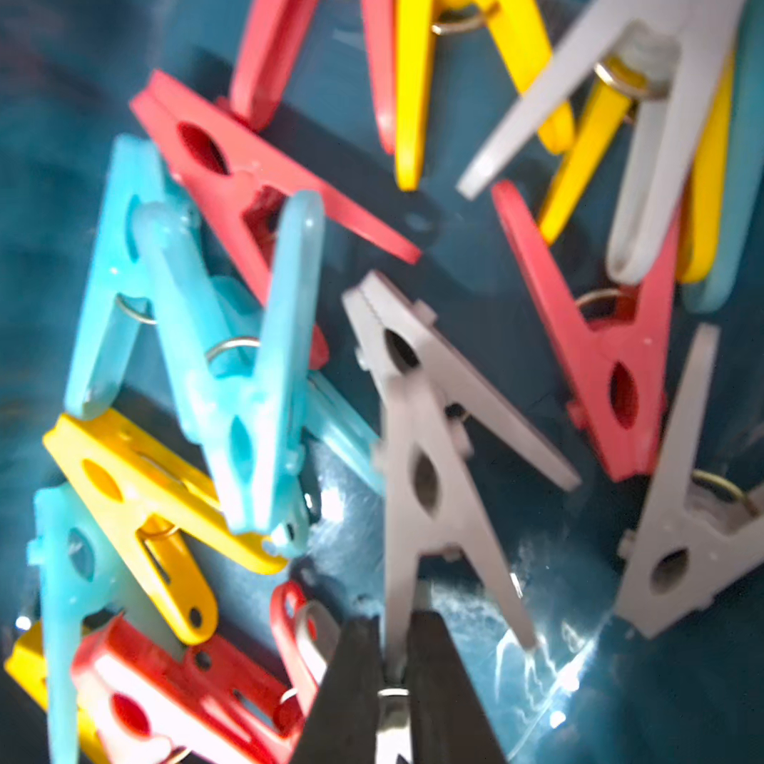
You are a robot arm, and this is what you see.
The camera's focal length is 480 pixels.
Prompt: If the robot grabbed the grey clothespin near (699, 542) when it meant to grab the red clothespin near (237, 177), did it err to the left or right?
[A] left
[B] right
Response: B

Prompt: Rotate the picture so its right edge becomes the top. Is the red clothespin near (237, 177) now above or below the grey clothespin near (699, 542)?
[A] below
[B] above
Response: A

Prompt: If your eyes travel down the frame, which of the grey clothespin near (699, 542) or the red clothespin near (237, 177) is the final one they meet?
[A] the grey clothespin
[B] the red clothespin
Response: A

